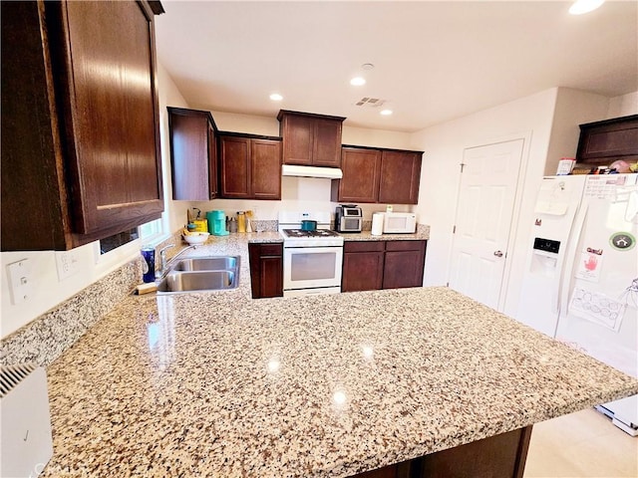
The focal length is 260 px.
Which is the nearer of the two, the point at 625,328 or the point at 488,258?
the point at 625,328

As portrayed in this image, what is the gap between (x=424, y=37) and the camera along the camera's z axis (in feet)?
5.37

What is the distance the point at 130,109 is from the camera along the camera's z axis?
0.74 m

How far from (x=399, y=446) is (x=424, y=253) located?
356 centimetres

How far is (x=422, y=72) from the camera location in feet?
6.85

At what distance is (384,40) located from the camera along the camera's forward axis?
5.51ft

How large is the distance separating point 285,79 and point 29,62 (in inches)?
86.3

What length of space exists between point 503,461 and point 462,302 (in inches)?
26.2

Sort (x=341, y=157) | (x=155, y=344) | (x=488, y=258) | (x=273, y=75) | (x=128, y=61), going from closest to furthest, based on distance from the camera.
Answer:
1. (x=128, y=61)
2. (x=155, y=344)
3. (x=273, y=75)
4. (x=488, y=258)
5. (x=341, y=157)

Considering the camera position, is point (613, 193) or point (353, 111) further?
point (353, 111)

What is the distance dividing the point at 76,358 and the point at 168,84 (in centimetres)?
237

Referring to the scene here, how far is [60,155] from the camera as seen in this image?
464 millimetres

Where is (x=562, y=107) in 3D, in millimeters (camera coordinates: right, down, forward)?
(2128, -1153, 2285)

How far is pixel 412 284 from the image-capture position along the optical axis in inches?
153

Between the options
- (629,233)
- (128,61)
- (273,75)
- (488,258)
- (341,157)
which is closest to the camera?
(128,61)

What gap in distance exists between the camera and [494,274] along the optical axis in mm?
2789

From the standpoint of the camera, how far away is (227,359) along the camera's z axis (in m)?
0.83

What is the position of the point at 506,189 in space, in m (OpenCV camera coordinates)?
(1.92, -0.50, 2.67)

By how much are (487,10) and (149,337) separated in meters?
2.21

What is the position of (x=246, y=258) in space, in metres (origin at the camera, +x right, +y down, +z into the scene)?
(-0.61, 0.16, 2.20)

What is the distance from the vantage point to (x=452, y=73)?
6.85 ft

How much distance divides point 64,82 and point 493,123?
11.2ft
